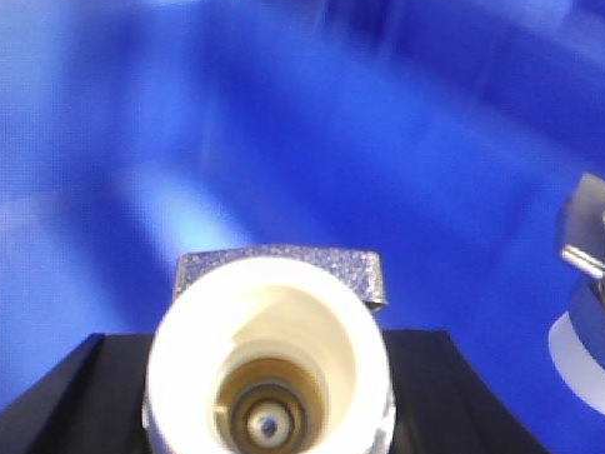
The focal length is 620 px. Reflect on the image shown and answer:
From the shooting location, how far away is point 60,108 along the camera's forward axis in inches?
15.33

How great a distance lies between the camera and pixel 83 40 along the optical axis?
0.373 meters

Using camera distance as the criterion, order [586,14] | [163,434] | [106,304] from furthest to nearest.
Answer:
[586,14] > [106,304] > [163,434]

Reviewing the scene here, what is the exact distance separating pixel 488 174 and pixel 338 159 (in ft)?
0.365

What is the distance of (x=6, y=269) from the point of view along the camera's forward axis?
1.222ft

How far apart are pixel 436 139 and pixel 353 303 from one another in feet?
0.838

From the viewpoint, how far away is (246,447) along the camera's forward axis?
0.094m

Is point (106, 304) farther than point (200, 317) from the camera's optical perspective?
Yes

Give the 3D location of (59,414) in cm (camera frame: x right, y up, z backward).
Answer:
(-3.2, -2.5, -8.1)

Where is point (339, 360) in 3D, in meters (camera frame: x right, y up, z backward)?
(0.005, -0.020, -0.095)

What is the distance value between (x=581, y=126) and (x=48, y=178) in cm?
36.7

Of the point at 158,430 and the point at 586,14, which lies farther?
the point at 586,14

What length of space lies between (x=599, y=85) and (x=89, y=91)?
32.9 cm

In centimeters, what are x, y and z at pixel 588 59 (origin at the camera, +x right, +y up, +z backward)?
(18.2, 10.8, -40.4)

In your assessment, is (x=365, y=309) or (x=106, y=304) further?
(x=106, y=304)

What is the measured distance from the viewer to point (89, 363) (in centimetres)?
9.4

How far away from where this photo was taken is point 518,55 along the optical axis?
0.458 m

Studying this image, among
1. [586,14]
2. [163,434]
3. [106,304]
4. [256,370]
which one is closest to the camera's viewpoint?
[163,434]

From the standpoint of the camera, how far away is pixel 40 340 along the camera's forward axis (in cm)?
34.1

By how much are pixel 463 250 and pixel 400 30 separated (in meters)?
0.252

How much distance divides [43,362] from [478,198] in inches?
9.80

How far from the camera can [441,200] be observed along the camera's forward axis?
0.348 m

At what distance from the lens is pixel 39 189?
1.345 ft
